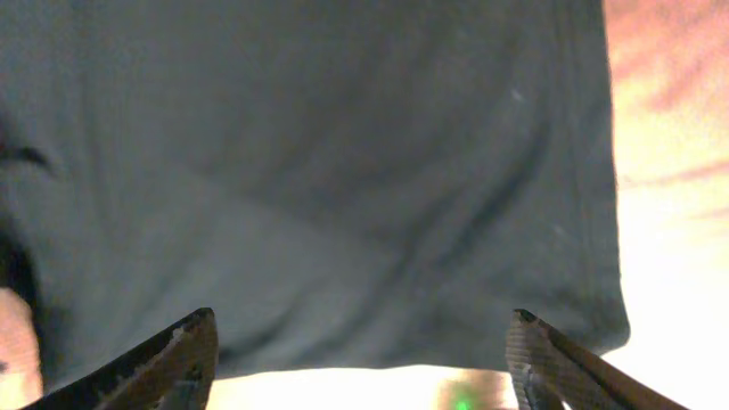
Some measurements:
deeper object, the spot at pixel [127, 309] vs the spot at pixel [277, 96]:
the spot at pixel [127, 309]
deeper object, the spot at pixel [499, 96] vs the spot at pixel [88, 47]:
the spot at pixel [88, 47]
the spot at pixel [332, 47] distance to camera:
21 cm
